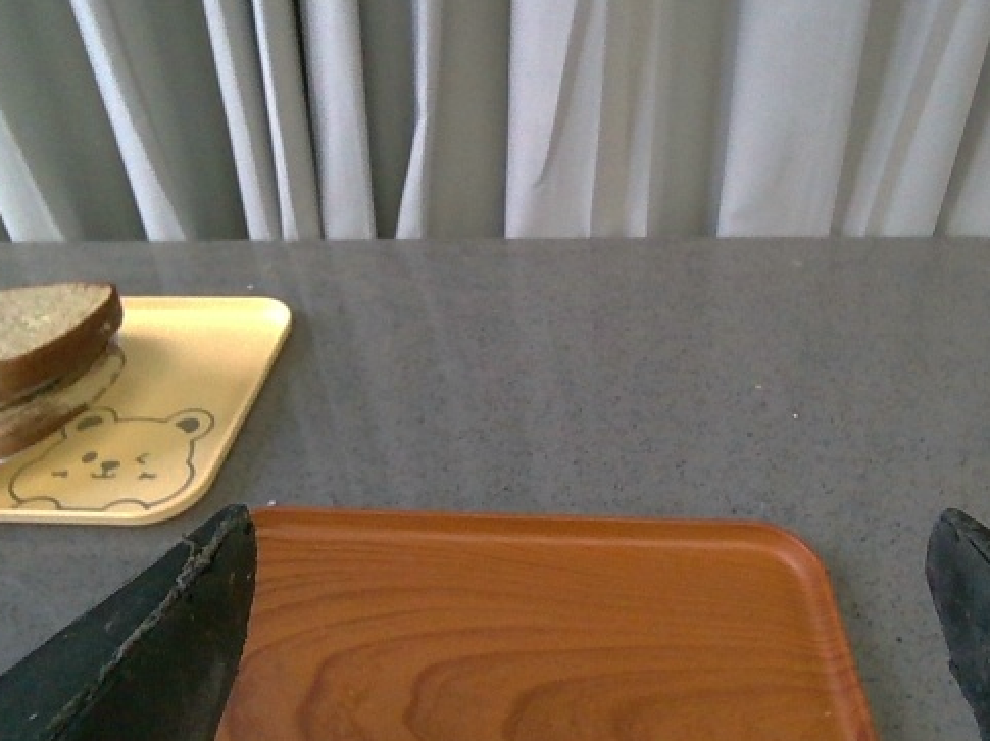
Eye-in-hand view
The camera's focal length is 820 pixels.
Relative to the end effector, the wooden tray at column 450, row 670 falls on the left.
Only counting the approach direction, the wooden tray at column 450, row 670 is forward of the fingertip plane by 15.8 centimetres.
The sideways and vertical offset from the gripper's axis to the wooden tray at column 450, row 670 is 4.1 centimetres to the left and 22.6 centimetres down.
